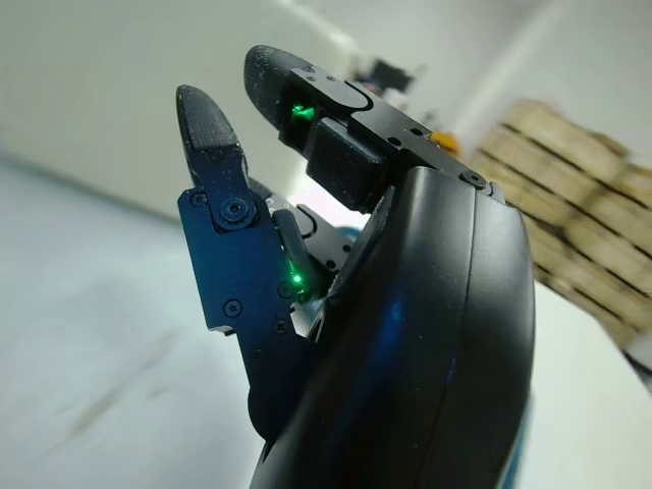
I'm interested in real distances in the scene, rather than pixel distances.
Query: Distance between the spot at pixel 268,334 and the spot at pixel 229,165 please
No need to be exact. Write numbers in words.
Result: four centimetres
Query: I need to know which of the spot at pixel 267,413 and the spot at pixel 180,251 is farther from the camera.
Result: the spot at pixel 180,251
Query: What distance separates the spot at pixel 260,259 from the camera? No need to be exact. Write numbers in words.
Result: eight centimetres
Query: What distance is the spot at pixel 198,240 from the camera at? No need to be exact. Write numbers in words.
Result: eight centimetres
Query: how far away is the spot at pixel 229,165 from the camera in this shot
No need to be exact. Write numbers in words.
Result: eight centimetres
